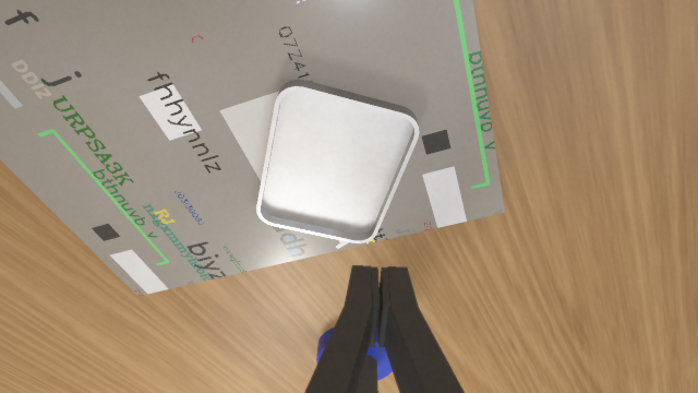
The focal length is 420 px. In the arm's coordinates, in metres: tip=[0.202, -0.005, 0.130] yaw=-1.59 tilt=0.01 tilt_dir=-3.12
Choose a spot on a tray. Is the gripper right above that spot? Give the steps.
Tray: at (333, 161)
Spot straight below the gripper: (369, 75)
Offset right in the image ≈ -0.025 m
Offset up in the image ≈ -0.067 m
Image right, in the arm's axes = (cos(yaw), sin(yaw)) = (cos(-1.59), sin(-1.59)) = (-0.019, -1.000)
Image up, in the arm's axes = (-sin(yaw), cos(yaw)) = (1.000, -0.019)
Move = offset right × image right + offset up × image up = -0.025 × (-0.019, -1.000) + (-0.067) × (1.000, -0.019) = (-0.067, 0.026) m
New position = tip + move = (0.202, -0.005) + (-0.067, 0.026) = (0.135, 0.021) m
Length of the move = √((-0.067)² + 0.026²) = 0.072 m
Lined up (within 0.02 m)? 0.072 ≥ 0.02, so no
